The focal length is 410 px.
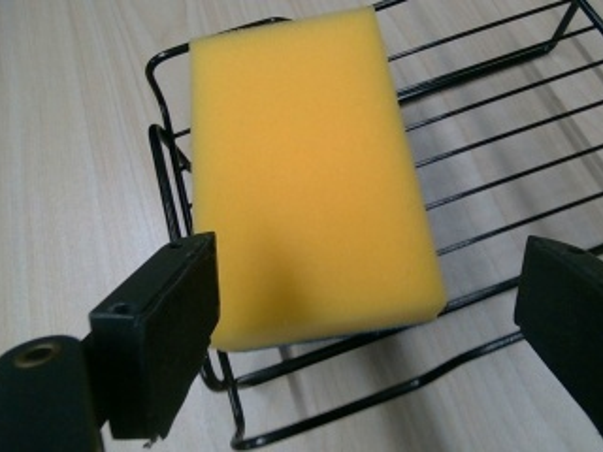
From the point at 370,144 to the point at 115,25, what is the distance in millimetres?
210

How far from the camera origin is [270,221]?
4.77 inches

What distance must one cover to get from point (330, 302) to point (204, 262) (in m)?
0.042

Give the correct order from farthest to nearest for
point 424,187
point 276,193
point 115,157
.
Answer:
point 115,157 > point 424,187 > point 276,193

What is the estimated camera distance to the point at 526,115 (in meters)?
0.192

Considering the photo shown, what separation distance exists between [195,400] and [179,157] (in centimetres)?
10.7

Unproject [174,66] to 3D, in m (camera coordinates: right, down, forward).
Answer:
(-0.072, -0.091, 0.237)

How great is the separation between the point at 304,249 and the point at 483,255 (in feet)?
0.318

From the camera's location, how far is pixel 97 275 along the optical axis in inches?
7.79

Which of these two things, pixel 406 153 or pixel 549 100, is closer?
pixel 406 153

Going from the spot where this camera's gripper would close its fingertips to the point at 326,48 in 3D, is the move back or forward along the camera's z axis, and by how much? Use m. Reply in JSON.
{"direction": "forward", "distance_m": 0.030}

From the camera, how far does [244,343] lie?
11.4 cm

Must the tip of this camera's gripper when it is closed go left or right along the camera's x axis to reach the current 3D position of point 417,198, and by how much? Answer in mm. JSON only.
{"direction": "right", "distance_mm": 18}

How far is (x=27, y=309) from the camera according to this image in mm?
197

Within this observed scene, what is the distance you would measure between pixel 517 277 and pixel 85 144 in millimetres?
225

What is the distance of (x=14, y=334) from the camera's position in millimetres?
194

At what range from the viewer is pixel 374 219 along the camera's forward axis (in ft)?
0.382

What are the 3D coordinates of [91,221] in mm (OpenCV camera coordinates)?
(-104, -2, 209)

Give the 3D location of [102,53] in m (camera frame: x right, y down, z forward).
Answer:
(-0.117, -0.102, 0.248)

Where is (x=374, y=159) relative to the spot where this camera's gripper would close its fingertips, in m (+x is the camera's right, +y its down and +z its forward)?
(0.006, -0.029, 0.012)

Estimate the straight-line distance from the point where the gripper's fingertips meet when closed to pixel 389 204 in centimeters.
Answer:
1.9

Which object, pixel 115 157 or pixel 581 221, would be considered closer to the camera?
pixel 581 221

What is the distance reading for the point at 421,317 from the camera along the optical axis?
0.355 ft

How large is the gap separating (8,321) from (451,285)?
7.95 inches

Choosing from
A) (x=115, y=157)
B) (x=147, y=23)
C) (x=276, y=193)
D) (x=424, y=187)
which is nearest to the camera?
(x=276, y=193)

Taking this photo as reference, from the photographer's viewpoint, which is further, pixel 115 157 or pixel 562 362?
pixel 115 157

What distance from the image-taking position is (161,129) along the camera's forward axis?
0.174 meters
